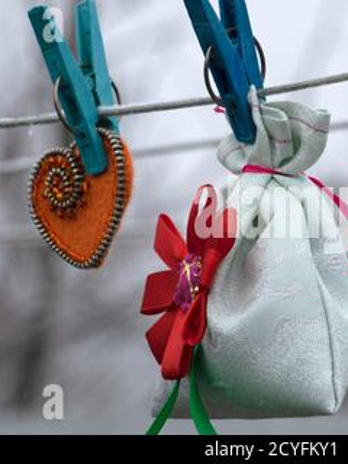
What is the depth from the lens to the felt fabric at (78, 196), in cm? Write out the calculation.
Edges: (100, 129), (100, 265)
Actual size across the view: about 6.1 cm
Size in pixels = 265 - 129 = 136 px
Focal length: about 1790 px
Depth = focal length * actual size / size in pixels = 1790 * 6.1 / 136 = 80.3 cm
